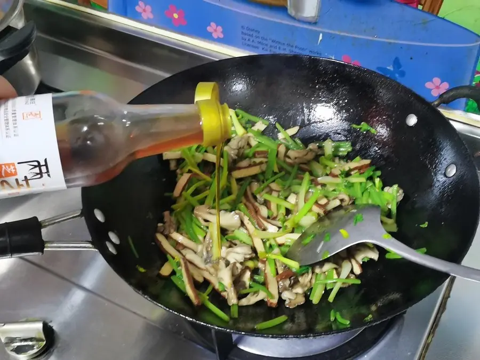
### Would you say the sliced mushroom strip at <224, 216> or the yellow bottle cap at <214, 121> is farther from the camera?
Given the sliced mushroom strip at <224, 216> and the yellow bottle cap at <214, 121>, the farther one from the lens is the sliced mushroom strip.

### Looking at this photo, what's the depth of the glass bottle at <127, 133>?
The glass bottle at <127, 133> has a depth from the camera of 50.2 cm.

